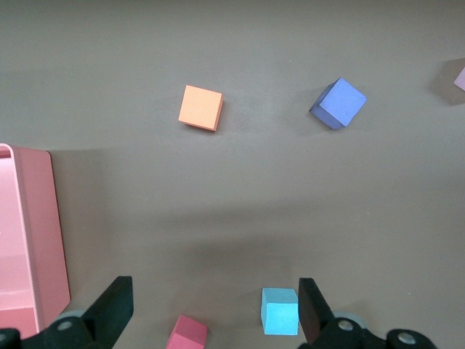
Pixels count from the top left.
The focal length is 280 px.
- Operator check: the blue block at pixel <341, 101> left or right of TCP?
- right
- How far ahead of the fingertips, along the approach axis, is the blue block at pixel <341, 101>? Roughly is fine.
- 31 cm
